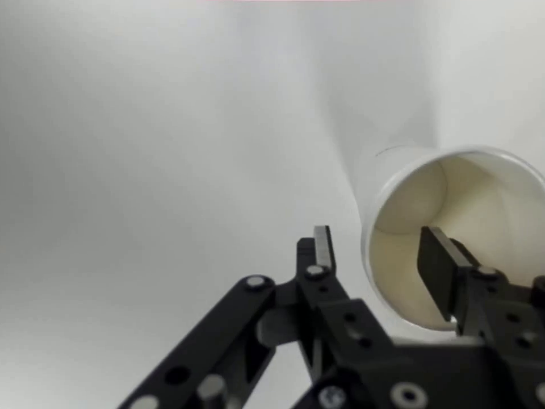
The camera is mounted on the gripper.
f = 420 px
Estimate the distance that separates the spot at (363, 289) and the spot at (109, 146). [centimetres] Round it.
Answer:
18 centimetres.
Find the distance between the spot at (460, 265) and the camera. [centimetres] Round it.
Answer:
13 centimetres.
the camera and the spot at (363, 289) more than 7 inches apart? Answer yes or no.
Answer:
Yes.
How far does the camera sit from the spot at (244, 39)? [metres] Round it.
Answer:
0.23 metres.
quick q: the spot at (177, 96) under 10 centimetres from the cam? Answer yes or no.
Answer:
No.
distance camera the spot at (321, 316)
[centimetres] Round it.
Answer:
10 centimetres.
